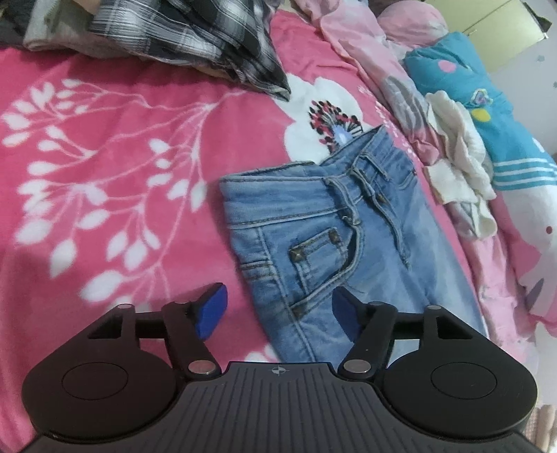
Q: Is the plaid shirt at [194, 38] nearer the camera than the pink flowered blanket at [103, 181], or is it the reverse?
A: pink flowered blanket
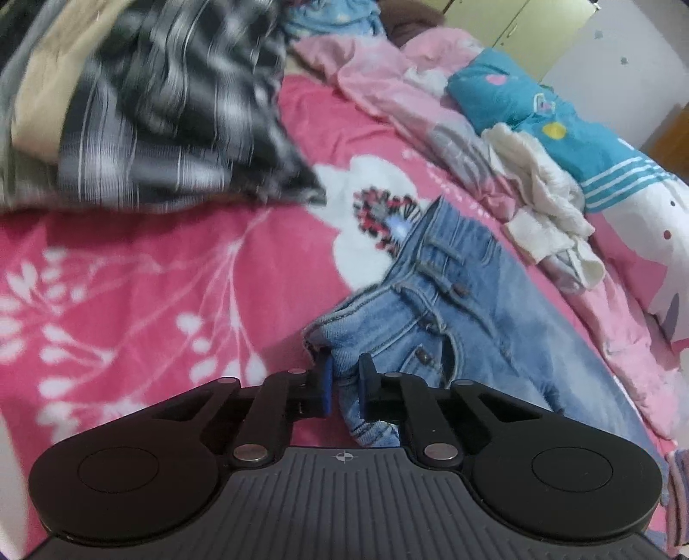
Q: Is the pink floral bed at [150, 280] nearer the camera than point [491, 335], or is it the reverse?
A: pink floral bed at [150, 280]
